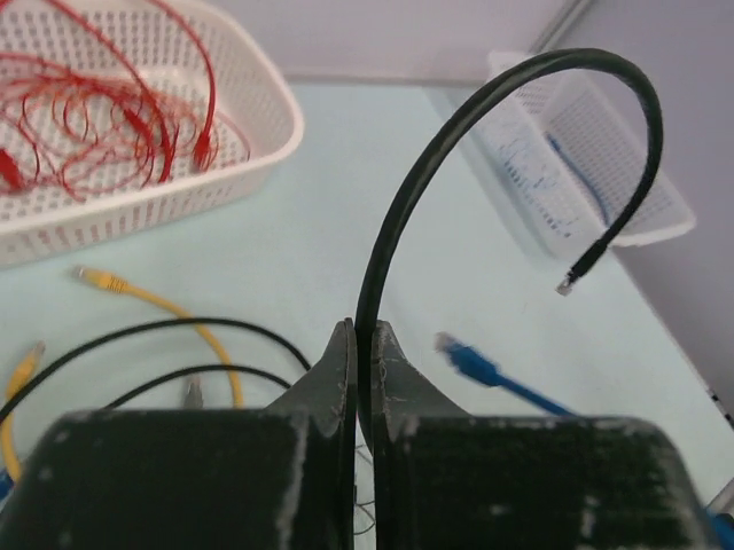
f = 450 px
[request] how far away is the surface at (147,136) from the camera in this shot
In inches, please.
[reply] I'd say 18.1in.
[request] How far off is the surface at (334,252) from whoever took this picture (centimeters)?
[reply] I'd estimate 50.1cm.
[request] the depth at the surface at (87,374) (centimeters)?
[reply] Roughly 35.0cm from the viewpoint.
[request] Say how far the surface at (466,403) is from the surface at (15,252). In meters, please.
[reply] Roughly 0.427m in a straight line.
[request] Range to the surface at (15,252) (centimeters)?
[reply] Roughly 34.3cm.
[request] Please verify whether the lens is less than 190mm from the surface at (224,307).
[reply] No.
